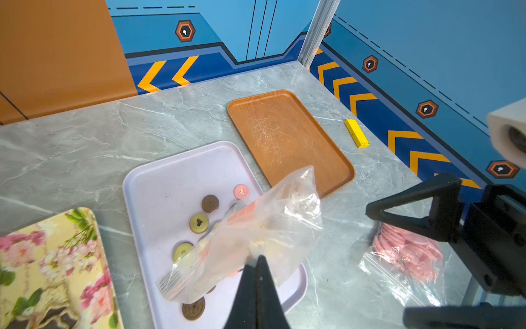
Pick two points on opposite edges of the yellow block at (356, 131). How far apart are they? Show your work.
True size ≈ 9.3 cm
Edges: (349, 118), (365, 148)
Apparent size = √((365 − 349)² + (148 − 118)²) = 34 px
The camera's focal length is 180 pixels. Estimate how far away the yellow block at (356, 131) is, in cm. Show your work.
Depth = focal length × true size ÷ apparent size = 180 × 9.3 ÷ 34 = 49.2 cm
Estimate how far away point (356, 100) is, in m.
0.631
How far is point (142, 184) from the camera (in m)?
0.327
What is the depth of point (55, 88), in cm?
35.8
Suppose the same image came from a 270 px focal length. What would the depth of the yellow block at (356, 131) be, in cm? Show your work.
Depth = focal length × true size ÷ apparent size = 270 × 9.3 ÷ 34 = 73.9 cm
